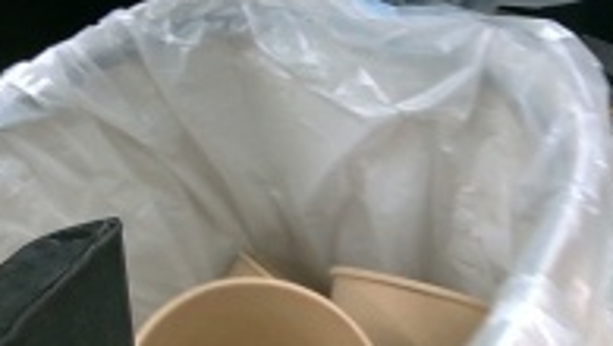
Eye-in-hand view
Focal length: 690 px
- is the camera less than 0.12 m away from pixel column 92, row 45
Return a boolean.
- false
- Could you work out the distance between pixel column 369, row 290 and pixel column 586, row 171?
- About 0.107 m.
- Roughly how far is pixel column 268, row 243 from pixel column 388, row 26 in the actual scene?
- Close to 0.145 m.
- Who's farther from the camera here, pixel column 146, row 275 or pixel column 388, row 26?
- pixel column 146, row 275
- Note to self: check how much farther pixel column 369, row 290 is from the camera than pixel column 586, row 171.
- Around 0.079 m, I think.
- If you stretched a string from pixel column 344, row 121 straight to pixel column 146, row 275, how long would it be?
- Best guess: 0.117 m.
